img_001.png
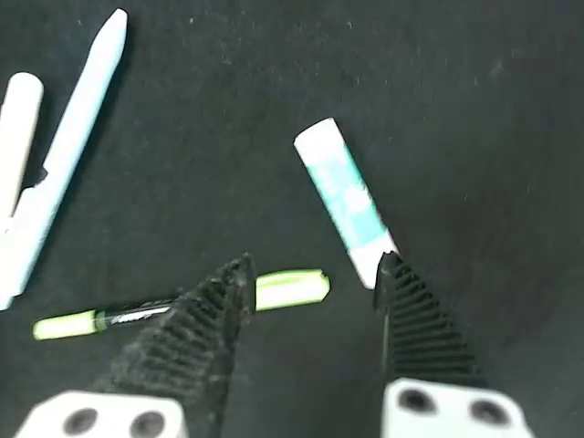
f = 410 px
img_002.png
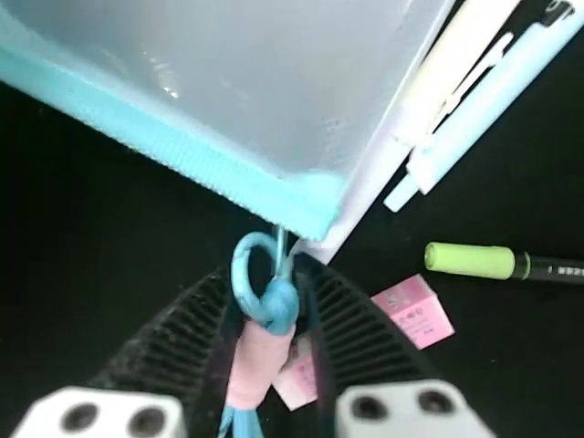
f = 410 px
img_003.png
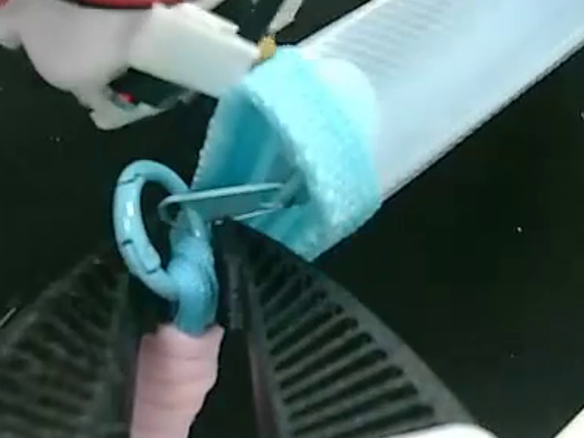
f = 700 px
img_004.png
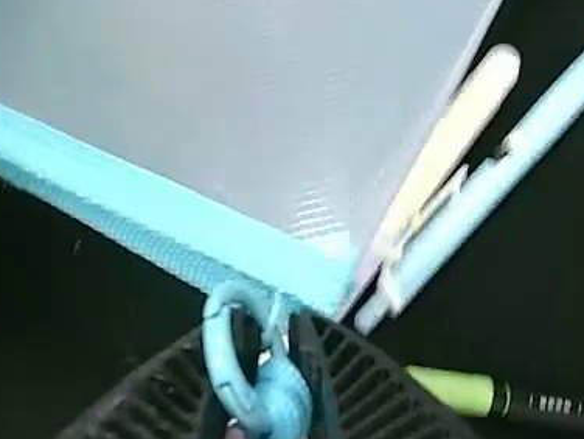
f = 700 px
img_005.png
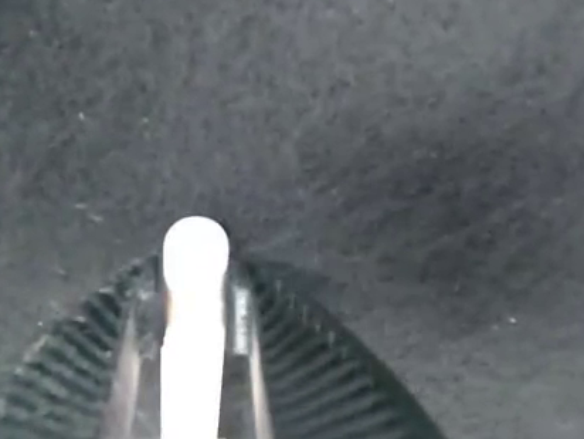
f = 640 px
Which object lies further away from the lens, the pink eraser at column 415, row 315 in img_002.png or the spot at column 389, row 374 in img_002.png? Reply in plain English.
It's the pink eraser at column 415, row 315 in img_002.png.
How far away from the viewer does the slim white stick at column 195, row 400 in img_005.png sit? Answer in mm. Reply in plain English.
Somewhere near 137 millimetres.
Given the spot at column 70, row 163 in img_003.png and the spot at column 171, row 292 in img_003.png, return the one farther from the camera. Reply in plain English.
It's the spot at column 70, row 163 in img_003.png.
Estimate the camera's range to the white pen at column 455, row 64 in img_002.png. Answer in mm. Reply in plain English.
I'd say 120 millimetres.
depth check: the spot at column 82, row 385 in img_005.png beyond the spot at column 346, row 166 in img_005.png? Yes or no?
no
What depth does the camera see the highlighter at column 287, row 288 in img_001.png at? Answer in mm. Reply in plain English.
Its depth is about 204 millimetres.
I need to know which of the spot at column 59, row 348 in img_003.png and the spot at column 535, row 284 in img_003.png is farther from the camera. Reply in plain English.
The farther one is the spot at column 535, row 284 in img_003.png.
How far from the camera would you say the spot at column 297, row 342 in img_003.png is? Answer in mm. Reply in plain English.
102 millimetres, roughly.
